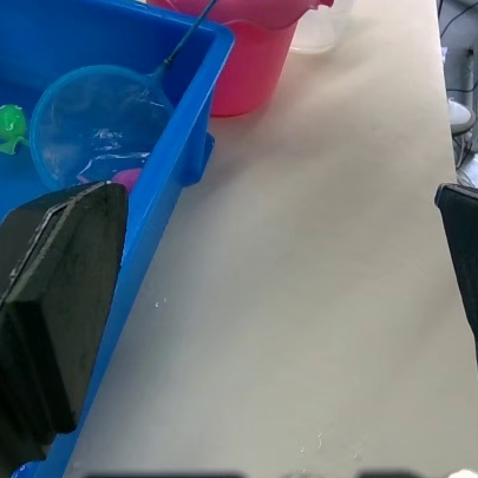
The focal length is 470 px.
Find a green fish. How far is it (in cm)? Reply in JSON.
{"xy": [7, 124], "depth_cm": 25.6}
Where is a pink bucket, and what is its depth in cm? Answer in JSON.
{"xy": [262, 44], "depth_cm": 28.4}
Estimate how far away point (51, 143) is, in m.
0.23
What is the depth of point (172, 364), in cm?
21.2
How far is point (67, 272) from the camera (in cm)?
6.5
